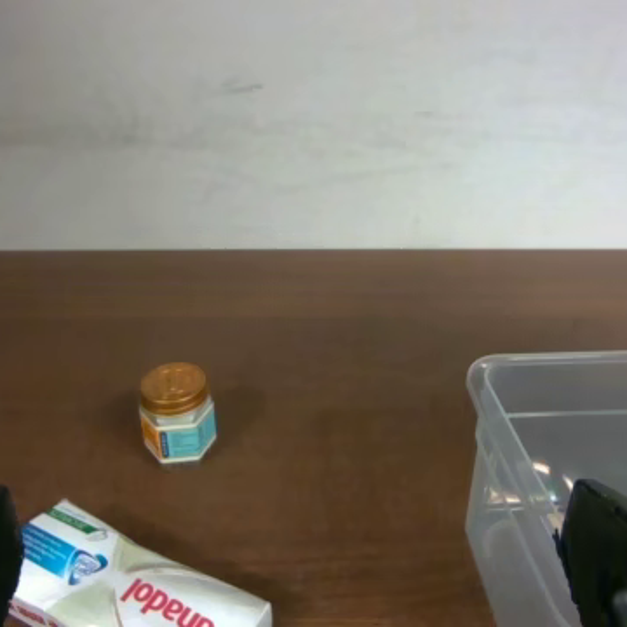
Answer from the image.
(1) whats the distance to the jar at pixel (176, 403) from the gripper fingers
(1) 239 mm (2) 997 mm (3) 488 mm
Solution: (1) 239 mm
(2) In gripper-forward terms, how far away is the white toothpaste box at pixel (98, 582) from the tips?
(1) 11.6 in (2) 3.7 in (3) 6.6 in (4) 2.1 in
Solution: (2) 3.7 in
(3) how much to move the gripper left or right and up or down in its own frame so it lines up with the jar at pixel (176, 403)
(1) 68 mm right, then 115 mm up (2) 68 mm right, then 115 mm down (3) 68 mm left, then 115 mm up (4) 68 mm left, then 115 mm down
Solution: (4) 68 mm left, then 115 mm down
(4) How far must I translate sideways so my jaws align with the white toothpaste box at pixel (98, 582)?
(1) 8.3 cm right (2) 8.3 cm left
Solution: (2) 8.3 cm left
